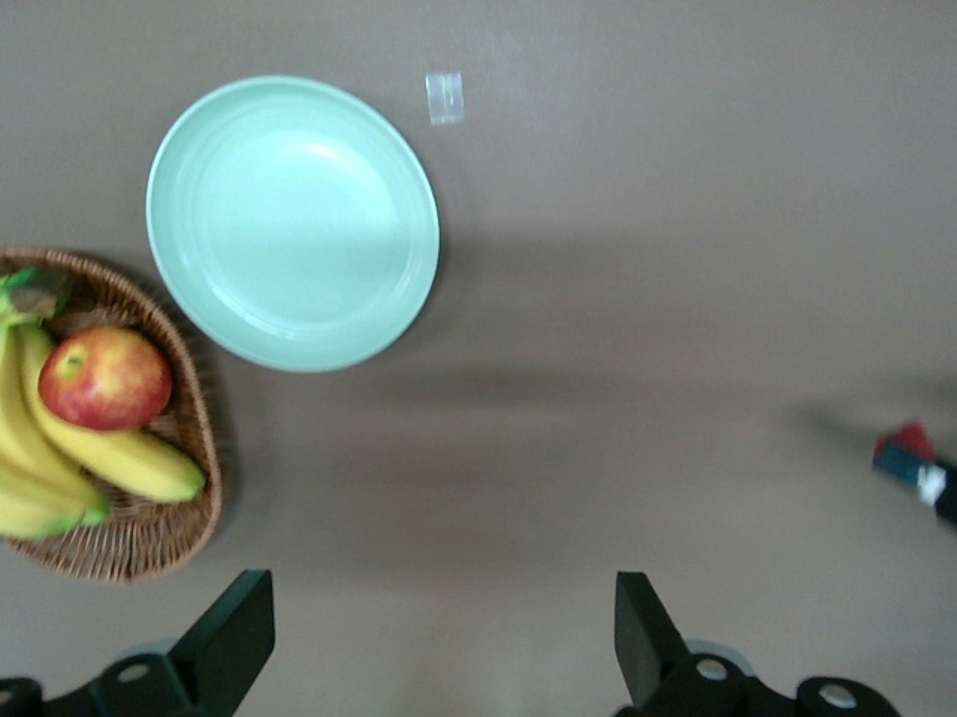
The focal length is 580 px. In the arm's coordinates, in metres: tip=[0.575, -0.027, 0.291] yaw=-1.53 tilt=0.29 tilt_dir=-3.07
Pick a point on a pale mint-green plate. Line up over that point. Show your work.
Pale mint-green plate: at (293, 217)
Going straight down, the gripper lands at: (464, 301)
Gap right in the picture ≈ -0.119 m
Gap up in the picture ≈ 0.066 m
Picture right, in the arm's axes = (cos(yaw), sin(yaw)) = (cos(-1.53), sin(-1.53)) = (0.041, -0.999)
Picture up, in the arm's axes = (-sin(yaw), cos(yaw)) = (0.999, 0.041)
Move = gap right × picture right + gap up × picture up = -0.119 × (0.041, -0.999) + 0.066 × (0.999, 0.041) = (0.061, 0.122) m
New position = tip + move = (0.575, -0.027) + (0.061, 0.122) = (0.636, 0.095) m
Length of the move = √(0.061² + 0.122²) = 0.136 m
Already lined up (within 0.02 m)? 0.136 ≥ 0.02, so no
